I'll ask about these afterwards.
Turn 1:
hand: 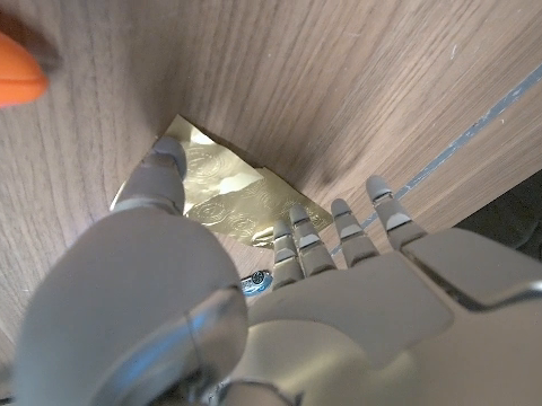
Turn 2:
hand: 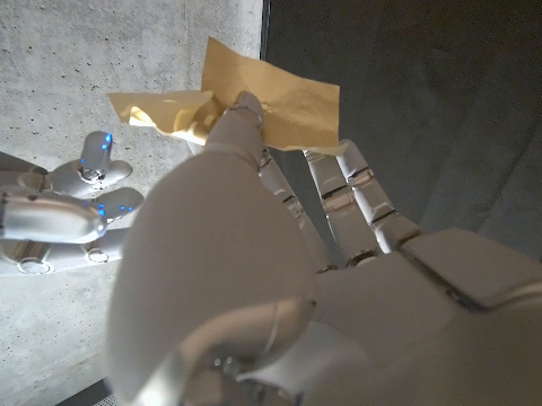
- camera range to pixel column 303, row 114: 0.14 metres
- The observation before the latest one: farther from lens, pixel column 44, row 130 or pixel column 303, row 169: Pixel column 303, row 169
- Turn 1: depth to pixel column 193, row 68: 0.12 metres
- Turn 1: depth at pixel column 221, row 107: 0.14 metres
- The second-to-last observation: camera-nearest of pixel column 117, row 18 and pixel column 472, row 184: Pixel column 117, row 18
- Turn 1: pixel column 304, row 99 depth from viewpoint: 0.15 metres
